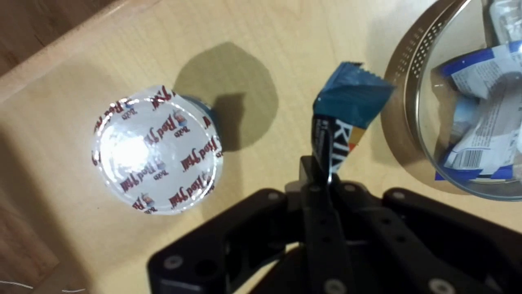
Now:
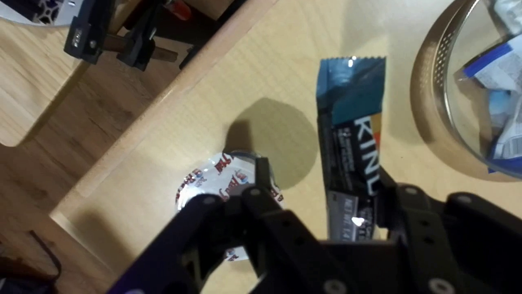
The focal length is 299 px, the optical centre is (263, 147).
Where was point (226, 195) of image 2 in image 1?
[157, 137]
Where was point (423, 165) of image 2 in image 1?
[377, 158]
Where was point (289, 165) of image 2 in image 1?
[240, 126]
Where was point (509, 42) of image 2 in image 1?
[492, 49]
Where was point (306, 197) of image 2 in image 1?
[253, 165]
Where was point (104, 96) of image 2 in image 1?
[58, 14]
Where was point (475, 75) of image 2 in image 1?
[452, 75]
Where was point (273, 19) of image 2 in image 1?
out of view
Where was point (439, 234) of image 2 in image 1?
on the gripper
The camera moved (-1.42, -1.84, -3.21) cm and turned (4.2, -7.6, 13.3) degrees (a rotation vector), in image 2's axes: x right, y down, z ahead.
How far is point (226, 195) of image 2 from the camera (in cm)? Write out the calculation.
Match in image 1: (157, 137)
Lens distortion: small
Without the rotation = (157, 137) rotated by (-4.2, 7.6, -13.3) degrees = (202, 178)
Disparity in x = 202 − 226 = -24 px
Pixels from centre = 202 − 263 = -61 px
Depth = (focal length × move right − pixels from centre × move ahead) / disparity = (299 × (-1.42) − (-61) × (-3.21)) / (-24) = (-424.58 − 195.81) / (-24) = -620.39 / (-24) = 25.8 cm
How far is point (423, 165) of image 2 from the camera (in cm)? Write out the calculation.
Match in image 1: (377, 158)
Lens distortion: small
Without the rotation = (377, 158) rotated by (-4.2, 7.6, -13.3) degrees = (427, 148)
Disparity in y = 148 − 165 = -17 px
Pixels from centre = 148 − 147 = 1 px
Depth = (focal length × move down − pixels from centre × move ahead) / disparity = (299 × (-1.84) − 1 × (-3.21)) / (-17) = (-550.16 − (-3.21)) / (-17) = -546.95 / (-17) = 32.2 cm
